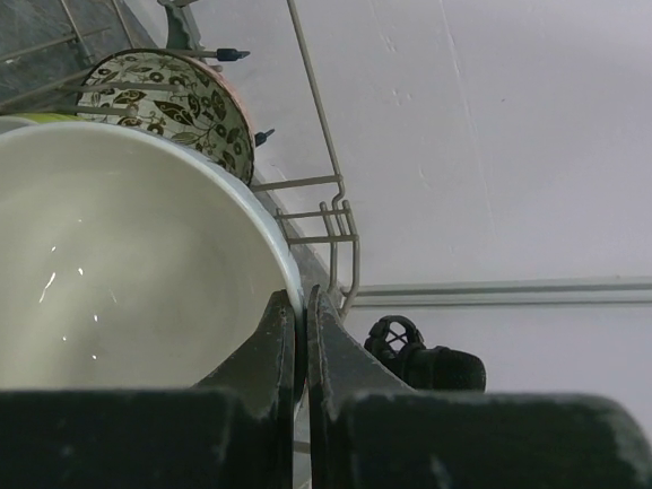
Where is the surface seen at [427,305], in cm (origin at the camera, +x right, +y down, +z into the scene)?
(15.3, 9.3, 74.6)

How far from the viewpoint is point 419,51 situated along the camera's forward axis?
0.431 metres

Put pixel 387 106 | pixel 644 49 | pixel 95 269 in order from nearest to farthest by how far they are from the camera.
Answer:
1. pixel 95 269
2. pixel 644 49
3. pixel 387 106

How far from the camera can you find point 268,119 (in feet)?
1.722

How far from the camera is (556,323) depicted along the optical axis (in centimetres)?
66.6

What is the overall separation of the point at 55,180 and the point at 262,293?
0.239 ft

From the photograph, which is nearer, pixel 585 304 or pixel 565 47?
pixel 565 47

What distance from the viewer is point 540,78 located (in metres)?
0.432

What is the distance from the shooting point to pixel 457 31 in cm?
41.0

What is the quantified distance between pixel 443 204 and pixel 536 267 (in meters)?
0.174

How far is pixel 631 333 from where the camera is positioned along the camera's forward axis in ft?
2.057

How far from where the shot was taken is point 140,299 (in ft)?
0.594

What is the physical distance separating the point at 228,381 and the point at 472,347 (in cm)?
65.8

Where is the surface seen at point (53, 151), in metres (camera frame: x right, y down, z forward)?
(-0.075, -0.026, 0.131)

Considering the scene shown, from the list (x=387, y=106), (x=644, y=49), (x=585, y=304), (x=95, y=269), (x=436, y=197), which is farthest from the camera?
(x=585, y=304)

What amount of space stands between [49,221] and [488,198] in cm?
49.6

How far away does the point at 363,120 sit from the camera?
1.654 ft

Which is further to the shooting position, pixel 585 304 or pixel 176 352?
pixel 585 304

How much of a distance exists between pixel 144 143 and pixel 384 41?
35.3cm

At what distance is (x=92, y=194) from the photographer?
15.6cm

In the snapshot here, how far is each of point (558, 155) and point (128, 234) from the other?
456mm

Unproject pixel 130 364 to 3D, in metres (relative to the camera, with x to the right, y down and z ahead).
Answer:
(-0.074, 0.045, 0.180)

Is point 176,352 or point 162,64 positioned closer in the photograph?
point 176,352
